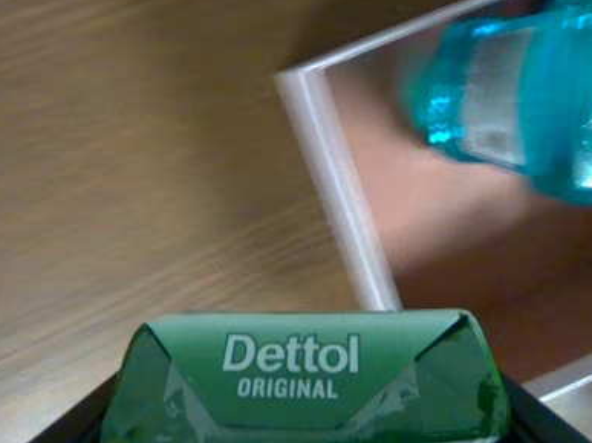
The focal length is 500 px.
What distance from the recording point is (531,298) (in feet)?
1.042

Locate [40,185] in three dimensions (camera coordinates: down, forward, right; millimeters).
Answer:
(-20, 277, -141)

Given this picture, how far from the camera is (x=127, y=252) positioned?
11.54 inches

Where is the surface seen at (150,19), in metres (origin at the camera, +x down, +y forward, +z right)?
(-0.107, 0.261, -0.077)

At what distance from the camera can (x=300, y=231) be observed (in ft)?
0.993

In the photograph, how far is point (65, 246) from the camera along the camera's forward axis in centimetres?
28.7

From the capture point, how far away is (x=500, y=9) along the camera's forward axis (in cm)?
27.5

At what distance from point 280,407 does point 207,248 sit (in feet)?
0.775

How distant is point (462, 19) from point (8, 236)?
0.282 metres

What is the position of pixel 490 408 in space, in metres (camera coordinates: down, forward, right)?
(0.026, 0.067, 0.027)

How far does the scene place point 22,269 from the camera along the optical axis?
28.8 cm

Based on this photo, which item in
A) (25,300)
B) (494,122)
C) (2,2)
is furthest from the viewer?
(25,300)

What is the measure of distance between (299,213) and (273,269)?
0.127 feet

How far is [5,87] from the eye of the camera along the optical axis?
262 mm

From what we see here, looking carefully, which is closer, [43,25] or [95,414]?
[95,414]

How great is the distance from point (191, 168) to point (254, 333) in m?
0.221

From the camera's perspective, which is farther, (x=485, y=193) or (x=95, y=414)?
(x=485, y=193)

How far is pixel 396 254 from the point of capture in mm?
311

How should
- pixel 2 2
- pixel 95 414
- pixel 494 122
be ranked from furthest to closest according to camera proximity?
pixel 2 2 > pixel 494 122 > pixel 95 414

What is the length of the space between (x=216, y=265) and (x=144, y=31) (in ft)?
0.449

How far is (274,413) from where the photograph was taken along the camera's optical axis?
6.7 centimetres

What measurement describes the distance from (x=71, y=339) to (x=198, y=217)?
107 mm

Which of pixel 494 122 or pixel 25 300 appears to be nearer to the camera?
pixel 494 122
